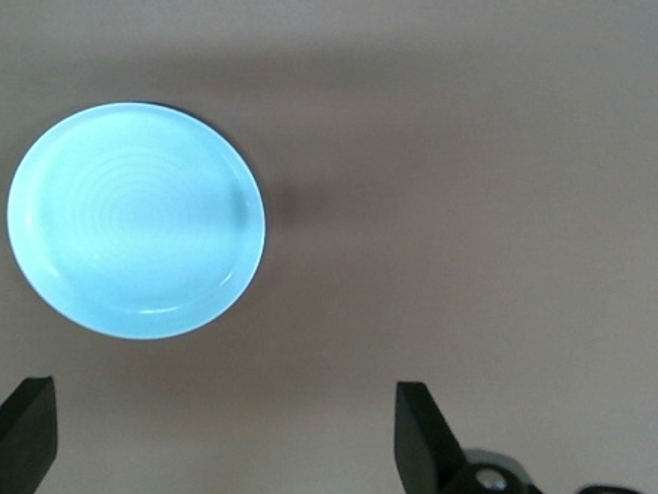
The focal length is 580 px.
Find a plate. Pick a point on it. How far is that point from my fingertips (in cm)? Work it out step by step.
Where the fingertips would meet: at (231, 396), depth ≈ 16.4 cm
Plate: at (138, 214), depth ≈ 43.4 cm
Ahead = object depth - fingertip depth = 43.4 - 16.4 = 27.0 cm
Right of the fingertips ≈ -8.8 cm
Down from the fingertips ≈ -3.9 cm
Distance = √(ahead² + right² + down²) = √(27.0² + (-8.8)² + (-3.9)²) = 28.7 cm
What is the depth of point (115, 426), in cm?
49.6
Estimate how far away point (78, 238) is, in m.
0.438
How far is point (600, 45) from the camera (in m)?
0.409
